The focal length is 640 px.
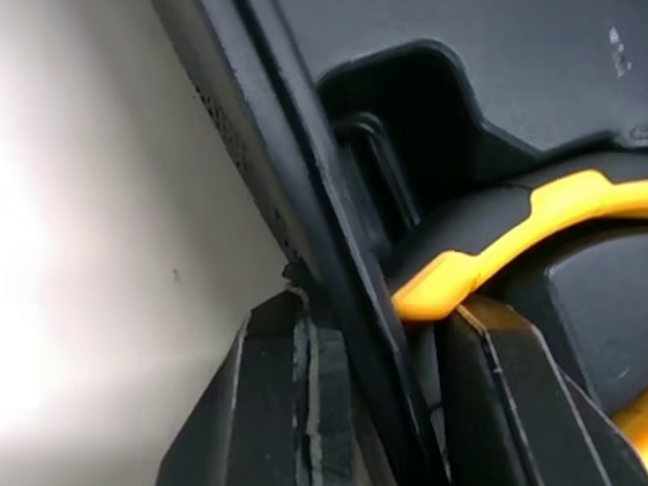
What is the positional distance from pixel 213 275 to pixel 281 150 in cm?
3.2

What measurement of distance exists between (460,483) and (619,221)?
0.052m

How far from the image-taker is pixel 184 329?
0.098m

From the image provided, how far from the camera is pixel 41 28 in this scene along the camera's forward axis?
100mm

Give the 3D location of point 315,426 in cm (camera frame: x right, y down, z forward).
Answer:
(-0.1, 1.8, 6.3)

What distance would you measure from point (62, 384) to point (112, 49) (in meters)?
0.052

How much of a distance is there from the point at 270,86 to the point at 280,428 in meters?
0.038

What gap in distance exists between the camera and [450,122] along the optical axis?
0.091 meters

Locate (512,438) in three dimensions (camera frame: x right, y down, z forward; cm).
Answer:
(1.9, 1.9, 6.1)

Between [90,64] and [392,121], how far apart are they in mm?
47

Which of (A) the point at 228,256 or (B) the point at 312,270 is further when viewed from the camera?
(A) the point at 228,256

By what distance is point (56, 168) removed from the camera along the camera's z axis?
0.097 m

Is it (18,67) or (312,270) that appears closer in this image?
(312,270)

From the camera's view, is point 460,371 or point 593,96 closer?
point 460,371

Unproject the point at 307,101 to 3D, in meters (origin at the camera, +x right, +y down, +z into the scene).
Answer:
(-0.002, -0.016, 0.075)

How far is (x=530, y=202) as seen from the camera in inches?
3.50

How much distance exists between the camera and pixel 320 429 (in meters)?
0.063

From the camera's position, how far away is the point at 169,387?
9.6 cm

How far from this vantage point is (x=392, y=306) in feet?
0.252

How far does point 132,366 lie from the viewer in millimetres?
95
